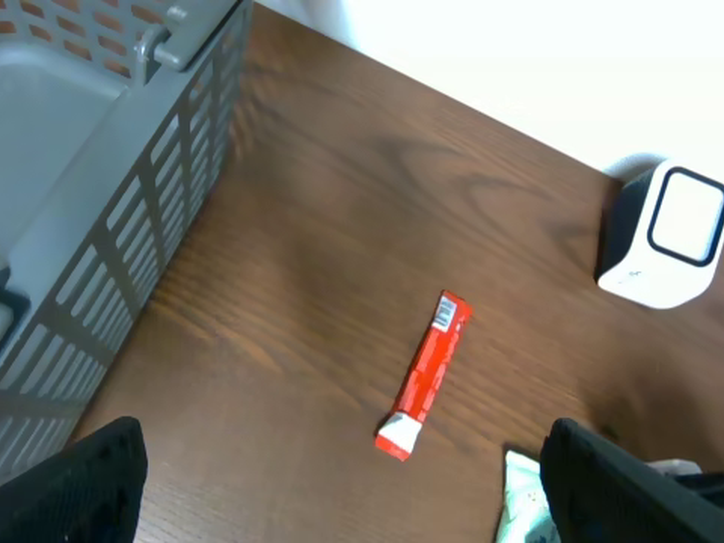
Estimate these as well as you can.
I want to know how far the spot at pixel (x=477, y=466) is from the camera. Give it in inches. 16.7 in
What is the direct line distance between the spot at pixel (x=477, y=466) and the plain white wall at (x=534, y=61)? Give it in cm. 38.2 cm
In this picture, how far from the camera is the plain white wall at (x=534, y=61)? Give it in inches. 18.9 in
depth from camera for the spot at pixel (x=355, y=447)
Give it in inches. 15.9 in
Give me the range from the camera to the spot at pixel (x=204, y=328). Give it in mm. 405 mm
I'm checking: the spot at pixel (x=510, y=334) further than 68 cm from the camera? nope
